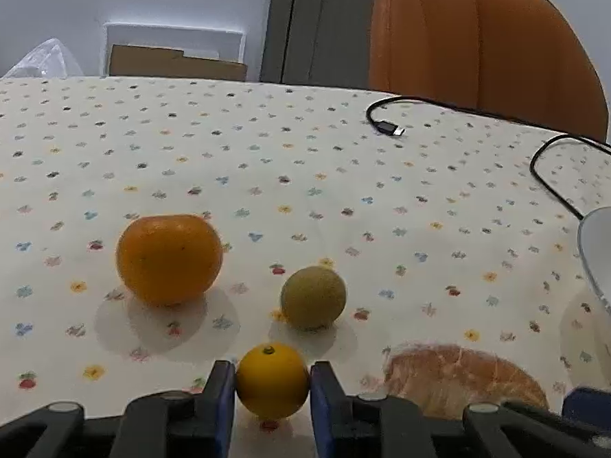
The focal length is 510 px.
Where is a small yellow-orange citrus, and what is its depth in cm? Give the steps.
Location: (272, 375)
Edges: (270, 342), (274, 422)
Apparent size = √((274 - 270)² + (422 - 342)²) = 80 px
Physical size ≈ 2.5 cm
Distance = focal length · physical size / apparent size = 510 · 2.5 / 80 = 15.9 cm
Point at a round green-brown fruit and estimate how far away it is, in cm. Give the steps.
Location: (312, 297)
Edges: (279, 306), (347, 291)
Apparent size = √((347 - 279)² + (306 - 291)²) = 70 px
Physical size ≈ 2.9 cm
Distance = focal length · physical size / apparent size = 510 · 2.9 / 70 = 21.1 cm
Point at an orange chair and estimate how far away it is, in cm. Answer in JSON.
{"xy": [480, 49], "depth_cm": 64.7}
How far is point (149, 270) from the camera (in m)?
0.196
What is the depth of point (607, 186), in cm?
41.3
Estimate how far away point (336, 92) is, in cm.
47.7
